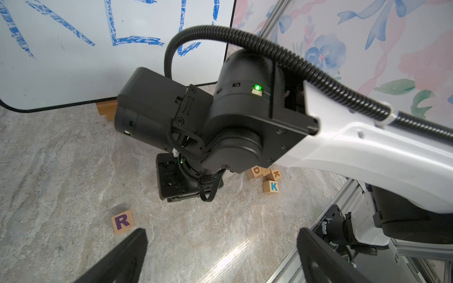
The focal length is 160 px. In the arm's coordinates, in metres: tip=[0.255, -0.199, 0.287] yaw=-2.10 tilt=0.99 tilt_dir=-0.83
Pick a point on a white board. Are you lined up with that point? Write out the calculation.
White board: pixel (74, 47)
Spot straight below the gripper: (167, 229)
Gap right in the picture ≈ -0.189 m
Gap up in the picture ≈ 0.237 m
Picture right, in the arm's axes = (cos(yaw), sin(yaw)) = (cos(-2.10), sin(-2.10)) = (-0.505, -0.863)
Picture up, in the arm's axes = (-sin(yaw), cos(yaw)) = (0.863, -0.505)
Move = gap right × picture right + gap up × picture up = -0.189 × (-0.505, -0.863) + 0.237 × (0.863, -0.505) = (0.300, 0.043) m
Goal = tip + move = (0.255, -0.199) + (0.300, 0.043) = (0.555, -0.156) m
Distance to move = √(0.300² + 0.043²) = 0.303 m
Lined up (within 0.02 m)? 0.303 ≥ 0.02, so no
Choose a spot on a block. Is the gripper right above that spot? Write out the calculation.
Block: pixel (121, 220)
Spot straight below the gripper: (167, 229)
Gap right in the picture ≈ -0.083 m
Gap up in the picture ≈ 0.014 m
Picture right, in the arm's axes = (cos(yaw), sin(yaw)) = (cos(-2.10), sin(-2.10)) = (-0.505, -0.863)
Picture up, in the arm's axes = (-sin(yaw), cos(yaw)) = (0.863, -0.505)
Move = gap right × picture right + gap up × picture up = -0.083 × (-0.505, -0.863) + 0.014 × (0.863, -0.505) = (0.054, 0.065) m
Goal = tip + move = (0.255, -0.199) + (0.054, 0.065) = (0.309, -0.134) m
Distance to move = √(0.054² + 0.065²) = 0.085 m
Lined up (within 0.02 m)? 0.085 ≥ 0.02, so no
